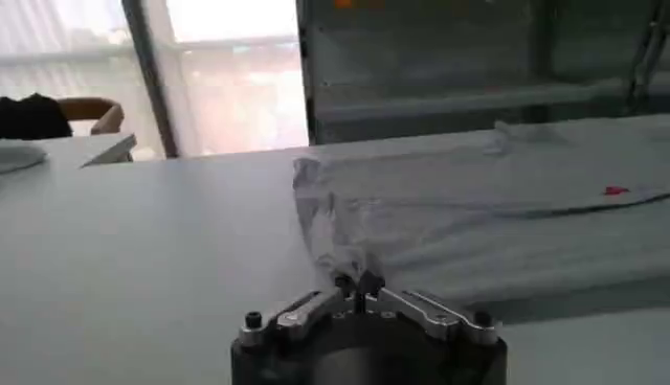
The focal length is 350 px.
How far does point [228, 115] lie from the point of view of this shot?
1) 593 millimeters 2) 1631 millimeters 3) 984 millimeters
2)
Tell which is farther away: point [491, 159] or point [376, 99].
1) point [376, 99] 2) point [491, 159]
1)
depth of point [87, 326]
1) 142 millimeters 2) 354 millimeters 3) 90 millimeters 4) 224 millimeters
4)
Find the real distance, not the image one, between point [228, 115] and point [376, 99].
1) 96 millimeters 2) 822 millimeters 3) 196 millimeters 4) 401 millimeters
2)
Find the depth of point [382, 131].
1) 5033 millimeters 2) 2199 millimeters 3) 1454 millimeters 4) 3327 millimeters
3)
